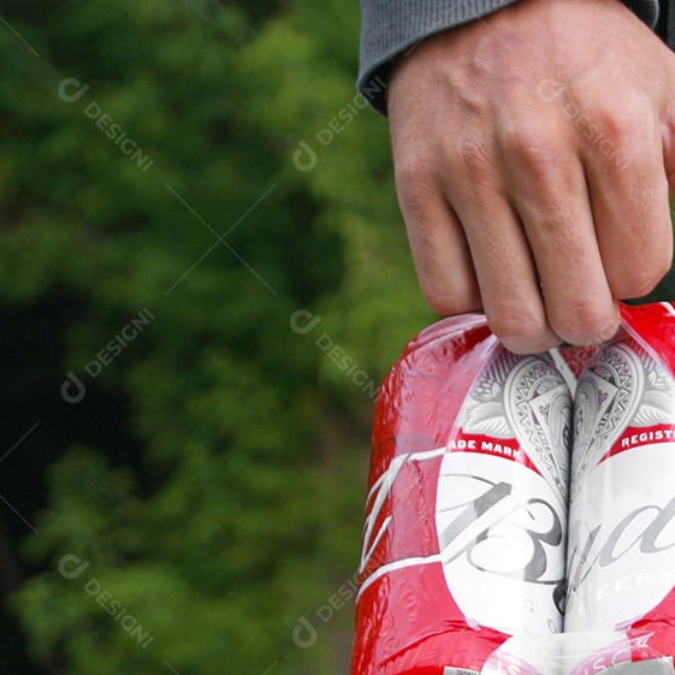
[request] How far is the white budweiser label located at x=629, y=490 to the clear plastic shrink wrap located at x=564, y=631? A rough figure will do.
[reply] about 2 inches
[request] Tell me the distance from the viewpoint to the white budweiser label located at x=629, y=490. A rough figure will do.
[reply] about 23 inches
